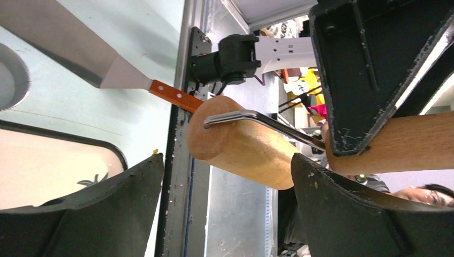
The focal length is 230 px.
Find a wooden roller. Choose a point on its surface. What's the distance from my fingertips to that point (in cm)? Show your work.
Where the fingertips would meet: at (226, 158), depth ≈ 14.9 cm
Wooden roller: at (411, 144), depth ≈ 10.2 cm
Forward = object depth − fingertip depth = 10.2 − 14.9 = -4.7 cm
Right of the fingertips ≈ 8.4 cm
Down from the fingertips ≈ -1.2 cm
Total distance = √(forward² + right² + down²) = √((-4.7)² + 8.4² + (-1.2)²) = 9.7 cm
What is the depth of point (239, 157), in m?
0.127
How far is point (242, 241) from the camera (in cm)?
63.8
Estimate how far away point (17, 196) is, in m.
0.243
